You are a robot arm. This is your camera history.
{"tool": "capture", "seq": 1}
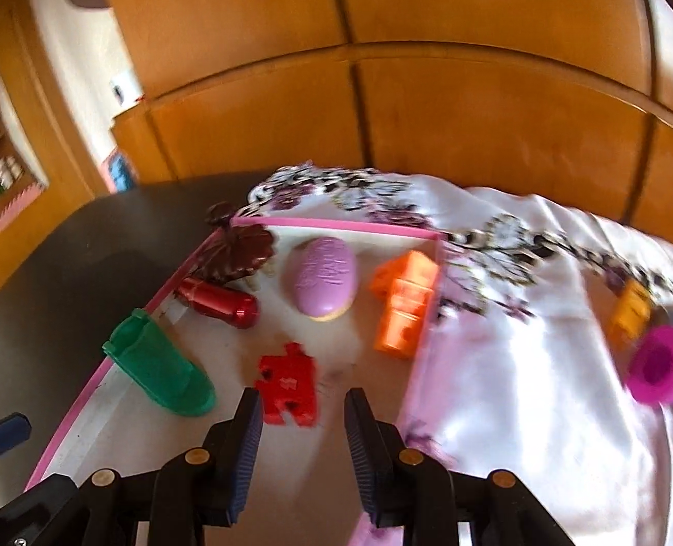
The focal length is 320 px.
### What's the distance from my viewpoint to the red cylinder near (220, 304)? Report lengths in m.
0.20

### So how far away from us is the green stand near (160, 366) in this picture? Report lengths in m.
0.16

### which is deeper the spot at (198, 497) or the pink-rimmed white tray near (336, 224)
pink-rimmed white tray near (336, 224)

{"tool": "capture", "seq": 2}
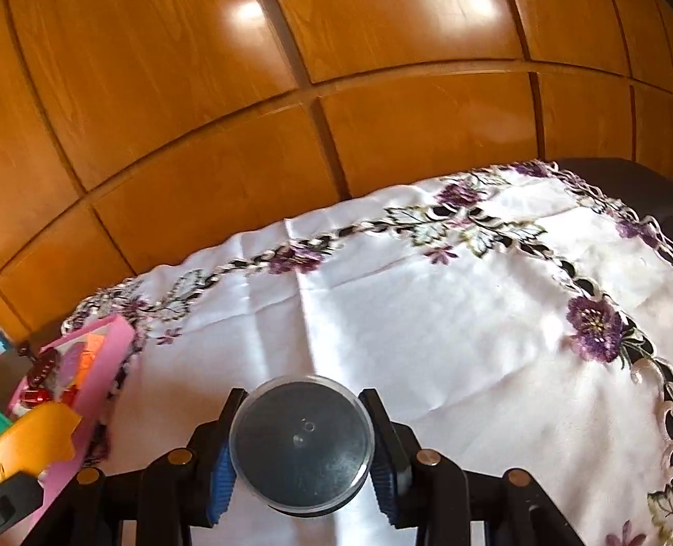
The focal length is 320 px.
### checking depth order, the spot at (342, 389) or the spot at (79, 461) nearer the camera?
spot at (342, 389)

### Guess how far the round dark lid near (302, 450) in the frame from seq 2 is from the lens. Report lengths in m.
0.08

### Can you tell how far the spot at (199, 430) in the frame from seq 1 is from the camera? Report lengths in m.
0.15

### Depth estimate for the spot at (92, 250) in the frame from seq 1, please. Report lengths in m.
0.39

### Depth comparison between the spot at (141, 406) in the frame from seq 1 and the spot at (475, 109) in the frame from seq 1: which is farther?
spot at (475, 109) in the frame from seq 1

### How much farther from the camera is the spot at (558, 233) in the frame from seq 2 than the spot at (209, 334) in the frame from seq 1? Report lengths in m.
0.05

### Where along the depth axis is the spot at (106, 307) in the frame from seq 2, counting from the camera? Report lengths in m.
0.37

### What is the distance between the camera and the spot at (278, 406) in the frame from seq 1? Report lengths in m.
0.15

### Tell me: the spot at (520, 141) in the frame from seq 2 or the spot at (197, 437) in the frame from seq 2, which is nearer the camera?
spot at (197, 437) in the frame from seq 2

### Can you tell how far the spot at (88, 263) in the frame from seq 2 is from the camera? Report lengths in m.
0.44

